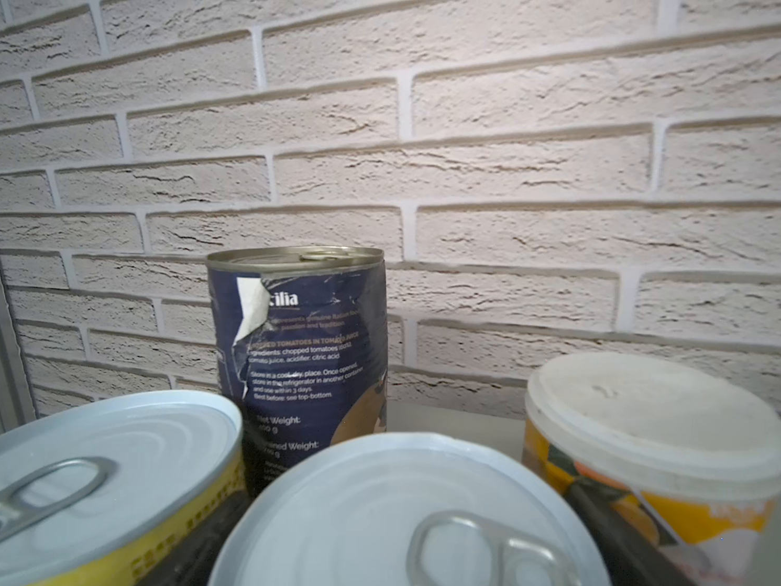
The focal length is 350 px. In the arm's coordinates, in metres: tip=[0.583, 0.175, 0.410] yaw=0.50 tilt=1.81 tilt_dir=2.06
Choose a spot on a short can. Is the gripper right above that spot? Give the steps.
Short can: pixel (363, 543)
Where the gripper would land: (405, 507)
Gap right in the picture ~ -0.009 m
Gap up in the picture ~ -0.020 m
Picture right, in the arm's axes = (cos(yaw), sin(yaw)) = (cos(0.50), sin(0.50)) = (0.878, 0.479)
Picture up, in the arm's axes = (-sin(yaw), cos(yaw)) = (-0.479, 0.878)
Move = gap right * picture right + gap up * picture up = -0.009 * (0.878, 0.479) + (-0.020) * (-0.479, 0.878) = (0.002, -0.022) m
Target = tip + move = (0.583, 0.175) + (0.002, -0.022) = (0.585, 0.153) m
Length of the move = sqrt(0.002**2 + (-0.022)**2) = 0.022 m
Lined up (within 0.02 m)? 0.022 >= 0.02, so no
